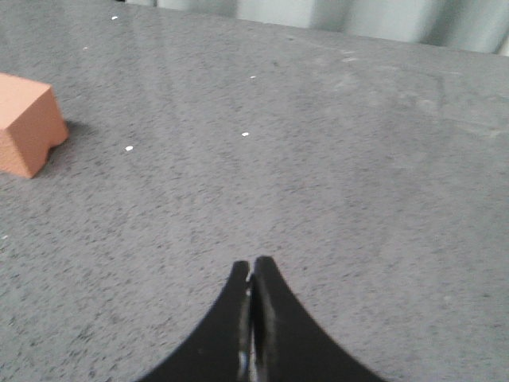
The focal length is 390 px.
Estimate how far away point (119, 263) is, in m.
0.30
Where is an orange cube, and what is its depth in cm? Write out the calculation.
Position in the image: (33, 126)
Edge pixels: (34, 81), (34, 175)
Span in the image = 175 - 81 = 94 px
Real span ≈ 8.1 cm
Distance from the camera = focal length · real span / span in the image = 390 · 8.1 / 94 = 33.6 cm
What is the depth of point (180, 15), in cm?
57.5
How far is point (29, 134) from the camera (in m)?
0.33
